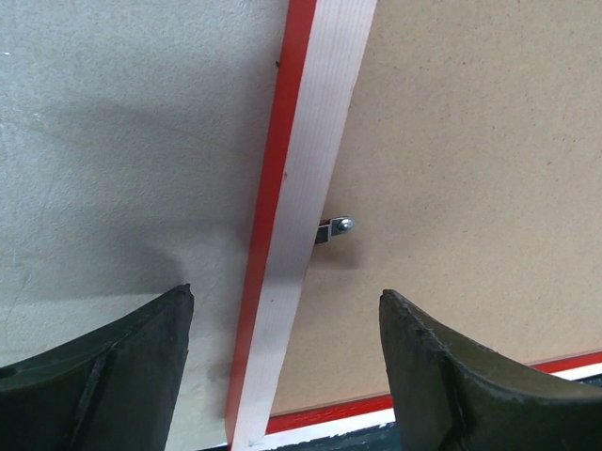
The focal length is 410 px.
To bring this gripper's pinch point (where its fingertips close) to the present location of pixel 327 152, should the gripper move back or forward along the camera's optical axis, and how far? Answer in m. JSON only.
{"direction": "back", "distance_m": 0.025}

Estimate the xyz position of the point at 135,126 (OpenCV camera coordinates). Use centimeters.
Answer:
(-4.7, -2.8, 11.5)

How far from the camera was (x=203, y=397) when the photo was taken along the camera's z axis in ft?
0.646

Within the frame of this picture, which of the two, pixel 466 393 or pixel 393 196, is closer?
pixel 466 393

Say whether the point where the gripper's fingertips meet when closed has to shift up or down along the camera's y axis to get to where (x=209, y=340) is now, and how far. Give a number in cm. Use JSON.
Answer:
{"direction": "down", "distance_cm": 2.4}

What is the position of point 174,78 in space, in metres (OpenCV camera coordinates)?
(-0.034, -0.040, 0.110)

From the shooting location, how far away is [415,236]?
0.547 ft

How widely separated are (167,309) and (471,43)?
126mm

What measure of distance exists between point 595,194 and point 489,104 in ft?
0.335

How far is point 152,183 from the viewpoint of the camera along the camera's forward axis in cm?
12.6

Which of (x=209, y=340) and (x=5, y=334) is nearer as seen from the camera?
(x=5, y=334)

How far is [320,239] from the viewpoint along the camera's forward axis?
0.516 feet

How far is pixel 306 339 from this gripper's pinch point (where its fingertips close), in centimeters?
5.5

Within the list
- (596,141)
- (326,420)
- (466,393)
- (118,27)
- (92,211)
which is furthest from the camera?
(326,420)

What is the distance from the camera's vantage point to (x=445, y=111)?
0.444 ft

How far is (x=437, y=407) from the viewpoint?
0.082 m

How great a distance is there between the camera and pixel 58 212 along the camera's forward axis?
12.2 centimetres

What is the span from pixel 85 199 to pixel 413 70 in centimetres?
11.0

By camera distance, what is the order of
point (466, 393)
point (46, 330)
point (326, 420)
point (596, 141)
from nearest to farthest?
point (466, 393) → point (46, 330) → point (596, 141) → point (326, 420)

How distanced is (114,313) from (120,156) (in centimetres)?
6.4

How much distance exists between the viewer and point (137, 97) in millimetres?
110

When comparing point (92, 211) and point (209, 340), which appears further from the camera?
point (209, 340)

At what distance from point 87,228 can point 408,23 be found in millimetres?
118

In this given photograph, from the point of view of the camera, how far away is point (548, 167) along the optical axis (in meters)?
0.174

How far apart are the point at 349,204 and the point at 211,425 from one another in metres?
0.146

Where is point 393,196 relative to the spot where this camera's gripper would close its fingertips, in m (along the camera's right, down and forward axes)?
(0.040, -0.036, 0.003)

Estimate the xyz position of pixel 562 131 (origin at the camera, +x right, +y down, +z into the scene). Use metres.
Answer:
(0.108, -0.039, 0.164)
